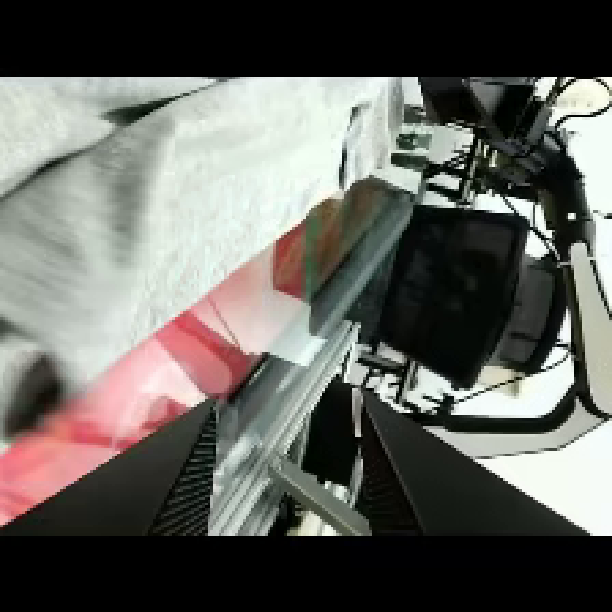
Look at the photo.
Relative to the camera, the point at column 329, row 427 sits at a depth of 87 cm.
In this image, the depth of the point at column 381, row 247 is roughly 106 cm.
Seen from the camera, the point at column 110, row 411 lies at a depth of 38 cm.
The range from the camera to the point at column 252, row 211 is 46 cm.
Going straight from the point at column 381, row 247 to the point at column 329, row 427 covers 34 cm.
